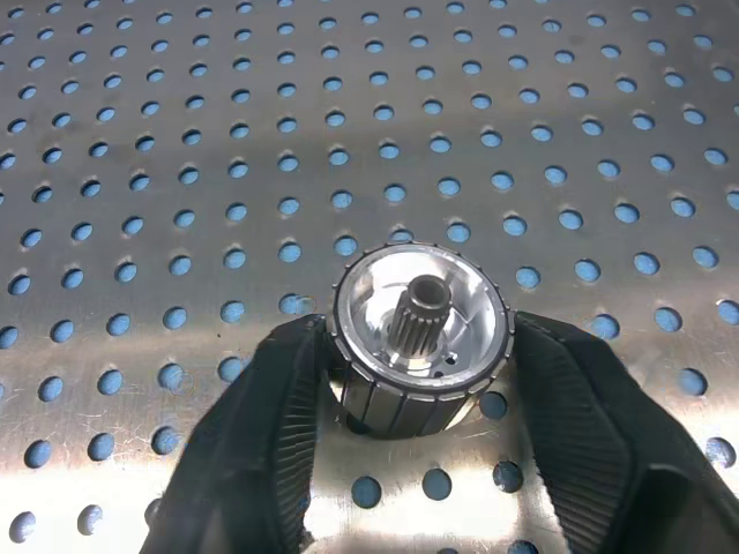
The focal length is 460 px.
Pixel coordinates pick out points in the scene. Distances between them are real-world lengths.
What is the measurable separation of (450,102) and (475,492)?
0.120 m

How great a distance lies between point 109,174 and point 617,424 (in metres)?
0.153

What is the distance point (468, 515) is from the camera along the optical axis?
95mm

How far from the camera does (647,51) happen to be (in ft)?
0.531

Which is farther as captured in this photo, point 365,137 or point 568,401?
point 365,137

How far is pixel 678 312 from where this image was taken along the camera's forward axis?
11.6 cm

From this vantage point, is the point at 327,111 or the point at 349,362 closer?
the point at 349,362

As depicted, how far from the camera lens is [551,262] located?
12.3 centimetres

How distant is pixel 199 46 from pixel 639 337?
7.05 inches

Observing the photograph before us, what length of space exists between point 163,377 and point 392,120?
0.104 m

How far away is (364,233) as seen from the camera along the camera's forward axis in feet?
0.426

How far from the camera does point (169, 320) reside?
4.77 inches

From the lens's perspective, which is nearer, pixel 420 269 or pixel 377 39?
pixel 420 269

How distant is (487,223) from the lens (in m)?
0.130

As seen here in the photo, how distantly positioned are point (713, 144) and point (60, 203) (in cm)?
20.6

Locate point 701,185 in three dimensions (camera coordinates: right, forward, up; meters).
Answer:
(0.101, 0.133, 0.027)

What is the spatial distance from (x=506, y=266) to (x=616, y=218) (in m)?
0.037

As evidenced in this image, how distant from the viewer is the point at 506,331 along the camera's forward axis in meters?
0.092

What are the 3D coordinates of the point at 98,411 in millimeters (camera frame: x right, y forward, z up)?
(-64, 109, -33)

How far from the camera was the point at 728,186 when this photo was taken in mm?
133

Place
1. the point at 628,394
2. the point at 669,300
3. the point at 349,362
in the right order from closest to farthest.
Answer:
the point at 628,394, the point at 349,362, the point at 669,300

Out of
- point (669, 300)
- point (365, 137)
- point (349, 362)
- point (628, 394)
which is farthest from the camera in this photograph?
point (365, 137)

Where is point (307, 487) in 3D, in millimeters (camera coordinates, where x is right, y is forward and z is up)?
(-10, 83, -39)
